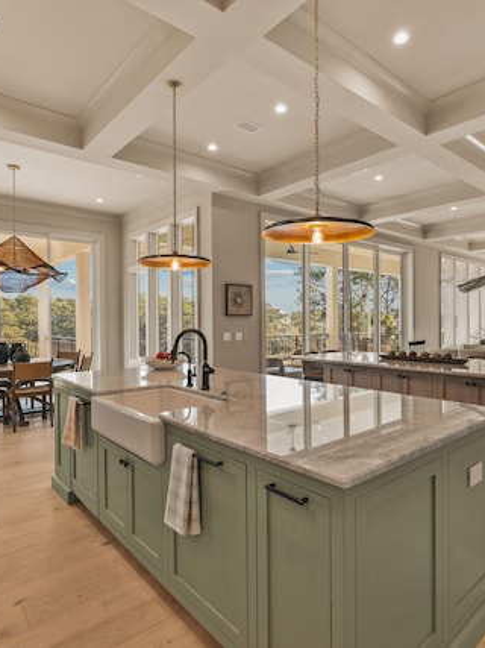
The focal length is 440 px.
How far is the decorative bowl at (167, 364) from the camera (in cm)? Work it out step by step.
Endpoints: (144, 363), (184, 363)
Actual size ≈ 32.9 cm
Apparent size = 184 - 144 = 40 px
Distance = focal length · actual size / apparent size = 440 · 32.9 / 40 = 361.9 cm
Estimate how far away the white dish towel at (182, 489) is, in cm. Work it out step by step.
Endpoints: (182, 444), (182, 536)
Actual size ≈ 36.2 cm
Apparent size = 536 - 444 = 92 px
Distance = focal length · actual size / apparent size = 440 · 36.2 / 92 = 173.1 cm
